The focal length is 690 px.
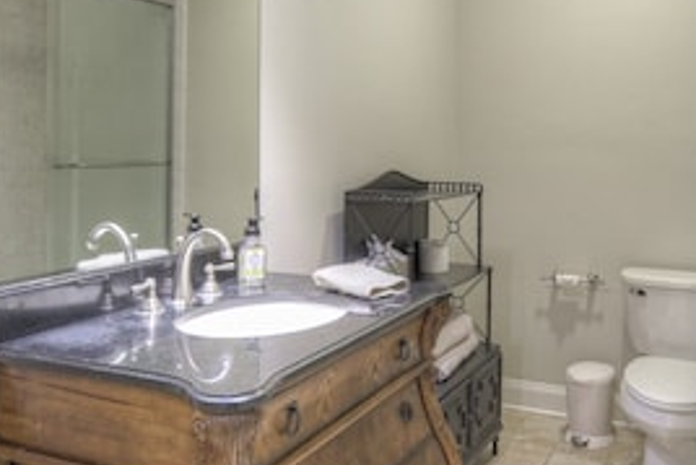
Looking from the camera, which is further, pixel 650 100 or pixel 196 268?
pixel 650 100

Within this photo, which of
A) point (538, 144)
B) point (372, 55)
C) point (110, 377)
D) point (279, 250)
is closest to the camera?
point (110, 377)

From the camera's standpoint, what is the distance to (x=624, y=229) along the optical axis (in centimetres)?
305

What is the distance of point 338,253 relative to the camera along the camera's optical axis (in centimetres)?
255

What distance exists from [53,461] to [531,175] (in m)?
2.45

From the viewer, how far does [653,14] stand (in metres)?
2.86

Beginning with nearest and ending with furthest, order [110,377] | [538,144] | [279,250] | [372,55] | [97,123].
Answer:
1. [110,377]
2. [97,123]
3. [279,250]
4. [372,55]
5. [538,144]

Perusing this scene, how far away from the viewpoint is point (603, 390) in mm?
2950

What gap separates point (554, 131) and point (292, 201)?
59.4 inches

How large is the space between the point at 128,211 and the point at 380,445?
83 cm

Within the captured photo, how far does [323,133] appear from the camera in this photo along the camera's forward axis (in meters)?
2.40

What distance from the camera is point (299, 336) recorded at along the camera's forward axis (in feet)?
4.74

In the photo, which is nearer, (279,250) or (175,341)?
(175,341)

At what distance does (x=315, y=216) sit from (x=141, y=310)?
813 millimetres

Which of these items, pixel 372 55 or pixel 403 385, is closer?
pixel 403 385

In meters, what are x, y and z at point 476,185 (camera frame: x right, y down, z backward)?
(0.61, -0.23, -3.14)

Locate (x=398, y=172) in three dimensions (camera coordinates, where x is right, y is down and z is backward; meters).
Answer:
(0.23, -0.26, -2.82)

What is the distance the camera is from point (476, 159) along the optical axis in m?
3.37

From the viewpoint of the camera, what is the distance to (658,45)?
9.40 ft

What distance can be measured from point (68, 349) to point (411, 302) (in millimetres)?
744

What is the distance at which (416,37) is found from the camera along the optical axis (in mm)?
2990

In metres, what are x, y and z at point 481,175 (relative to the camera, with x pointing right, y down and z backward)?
(0.69, -0.30, -3.37)

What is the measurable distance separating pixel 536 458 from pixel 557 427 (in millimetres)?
330
